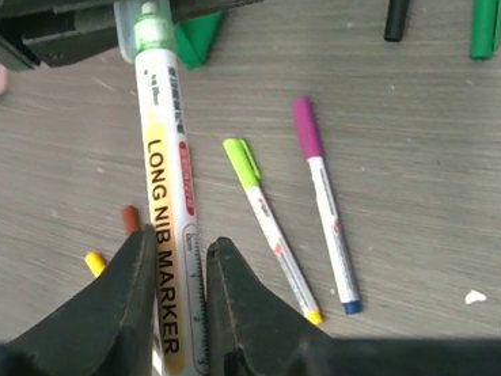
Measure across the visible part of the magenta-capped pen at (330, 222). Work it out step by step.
Real size: about 14.1 cm
Endpoints: (298, 98), (354, 313)
Size in the image = sqrt((354 - 298)^2 + (313 - 98)^2) = 222 px
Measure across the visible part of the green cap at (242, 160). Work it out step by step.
Real size: about 3.7 cm
Endpoints: (233, 139), (253, 186)
Size in the image = sqrt((253 - 233)^2 + (186 - 139)^2) = 51 px
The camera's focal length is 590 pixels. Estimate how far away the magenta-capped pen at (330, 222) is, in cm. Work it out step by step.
Depth = focal length * real size / size in the image = 590 * 14.1 / 222 = 37.5 cm
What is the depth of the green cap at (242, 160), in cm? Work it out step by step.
Depth = focal length * real size / size in the image = 590 * 3.7 / 51 = 42.8 cm
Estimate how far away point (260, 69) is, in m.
0.422
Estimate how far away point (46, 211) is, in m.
0.557
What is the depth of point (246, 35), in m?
0.434
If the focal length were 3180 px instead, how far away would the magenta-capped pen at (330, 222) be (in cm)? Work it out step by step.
Depth = focal length * real size / size in the image = 3180 * 14.1 / 222 = 202.0 cm
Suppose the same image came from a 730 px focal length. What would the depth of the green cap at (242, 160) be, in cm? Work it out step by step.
Depth = focal length * real size / size in the image = 730 * 3.7 / 51 = 53.0 cm
